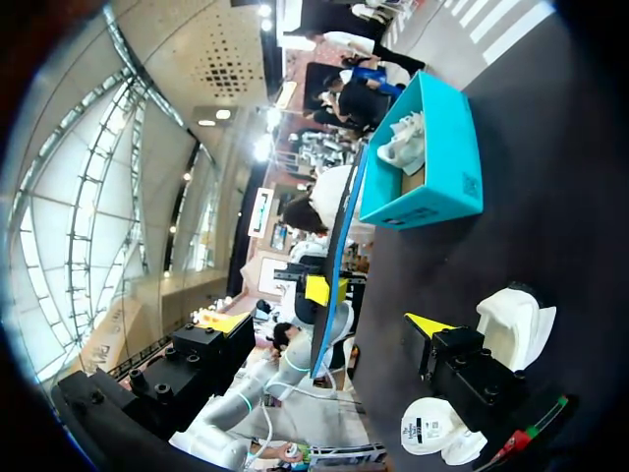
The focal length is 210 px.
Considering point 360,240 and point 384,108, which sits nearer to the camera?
point 360,240

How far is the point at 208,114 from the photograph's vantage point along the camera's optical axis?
4.443 metres

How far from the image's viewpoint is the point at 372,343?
0.657 m

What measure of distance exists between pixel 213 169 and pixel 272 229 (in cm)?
286.5

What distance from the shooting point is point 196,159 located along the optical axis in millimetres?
4941

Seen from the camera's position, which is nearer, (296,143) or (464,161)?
(464,161)

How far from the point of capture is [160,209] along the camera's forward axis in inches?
160.07

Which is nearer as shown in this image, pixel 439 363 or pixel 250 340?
pixel 439 363

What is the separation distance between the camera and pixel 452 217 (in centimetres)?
37.8

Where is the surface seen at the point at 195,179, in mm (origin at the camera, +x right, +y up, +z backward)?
(-3987, 1867, -5066)

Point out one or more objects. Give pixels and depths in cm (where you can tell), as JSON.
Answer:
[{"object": "white lace-up shoe", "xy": [511, 319]}, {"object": "pale grey trainer", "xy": [402, 147], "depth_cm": 47.2}, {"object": "black bench", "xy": [550, 147]}, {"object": "dark blue-edged insole", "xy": [339, 237]}, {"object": "open teal cardboard shoebox", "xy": [432, 188], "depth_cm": 28.2}]

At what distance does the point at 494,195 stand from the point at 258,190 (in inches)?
271.70

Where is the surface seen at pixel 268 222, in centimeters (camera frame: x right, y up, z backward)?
(-195.6, 62.9, -659.2)

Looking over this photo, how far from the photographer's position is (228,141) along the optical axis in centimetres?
539.0

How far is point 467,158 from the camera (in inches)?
11.77

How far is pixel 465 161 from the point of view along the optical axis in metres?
0.297

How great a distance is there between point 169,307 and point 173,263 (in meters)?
1.291

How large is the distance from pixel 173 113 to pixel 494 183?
6382mm
